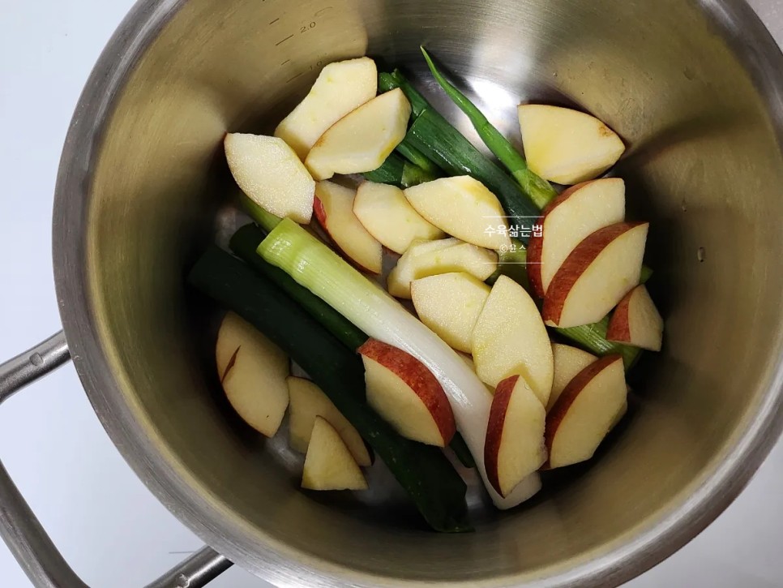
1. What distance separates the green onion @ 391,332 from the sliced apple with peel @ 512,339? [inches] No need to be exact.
Approximately 2 inches.
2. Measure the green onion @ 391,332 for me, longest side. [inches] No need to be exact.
About 7 inches.
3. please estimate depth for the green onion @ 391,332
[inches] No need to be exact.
That's 15 inches.
